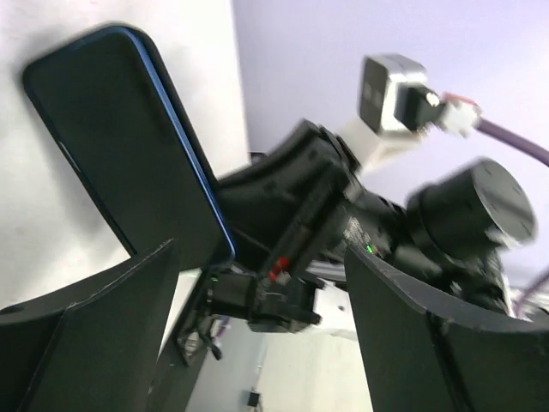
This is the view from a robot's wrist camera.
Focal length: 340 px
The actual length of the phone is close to 14.4 cm.
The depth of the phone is 18.0 cm.
